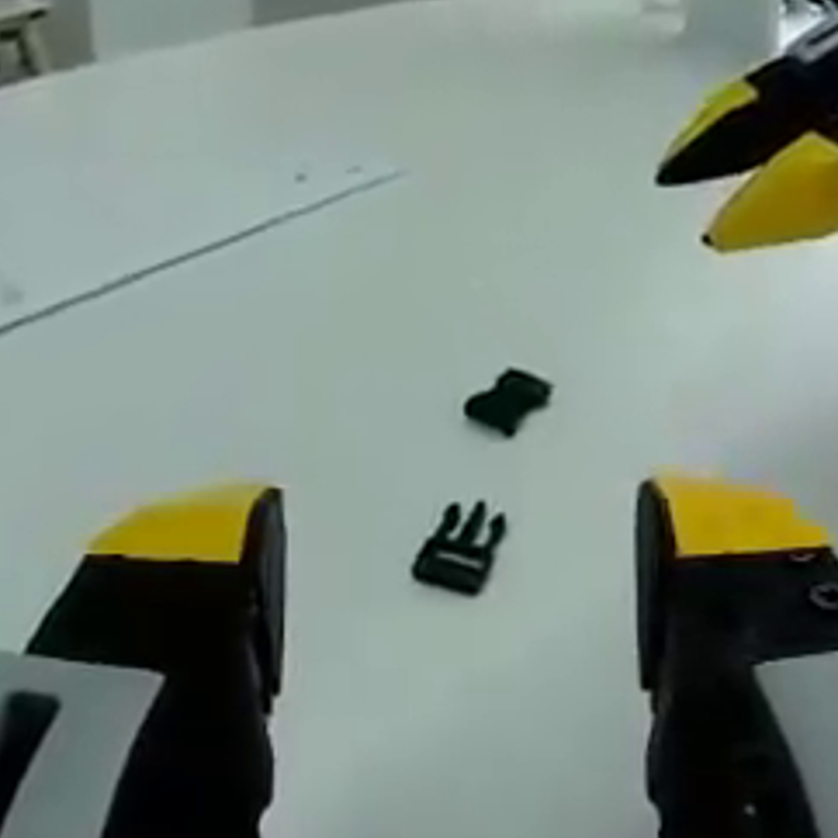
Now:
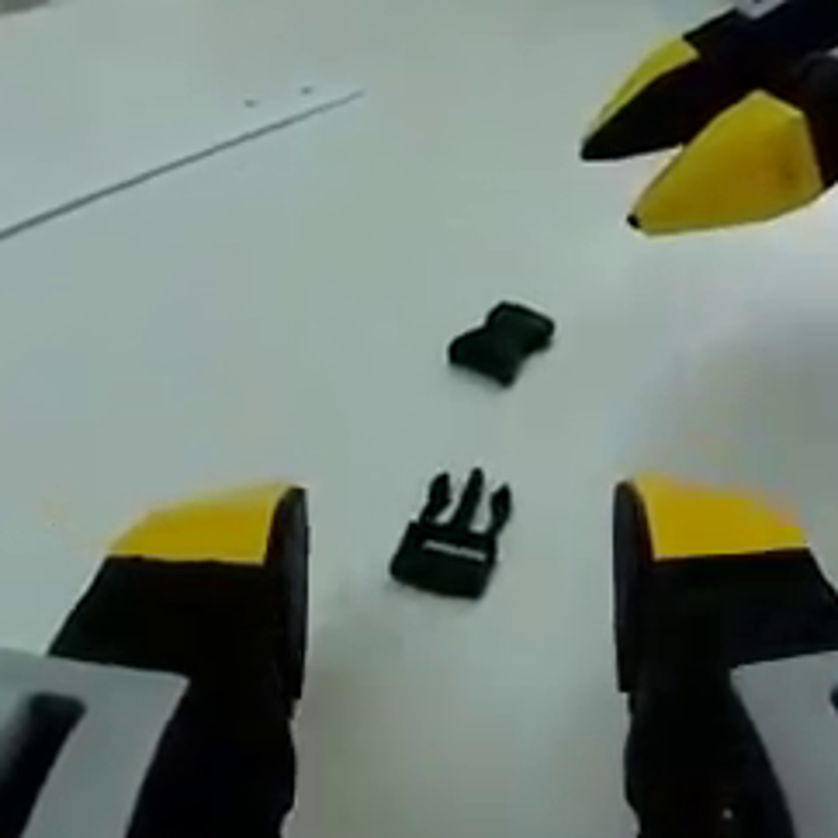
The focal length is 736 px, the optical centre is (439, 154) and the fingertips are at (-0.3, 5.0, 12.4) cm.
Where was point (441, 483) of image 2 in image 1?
[452, 510]
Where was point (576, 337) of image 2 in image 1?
[572, 395]
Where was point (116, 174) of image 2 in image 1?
[181, 242]
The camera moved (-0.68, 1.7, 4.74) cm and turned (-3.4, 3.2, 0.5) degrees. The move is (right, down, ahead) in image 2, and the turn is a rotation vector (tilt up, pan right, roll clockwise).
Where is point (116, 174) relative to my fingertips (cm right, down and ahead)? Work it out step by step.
In image 1: (181, 242)
Lens distortion: too large to triangulate
Depth: about 32.9 cm
Right of the camera: about -15.5 cm
Down from the camera: about 1.0 cm
Offset = (right, down, depth) - fingertips = (-15.5, 1.0, 32.9) - (-0.3, 5.0, 12.4) = (-15.2, -4.0, 20.5) cm
Would the fingertips close on that exact spot? no
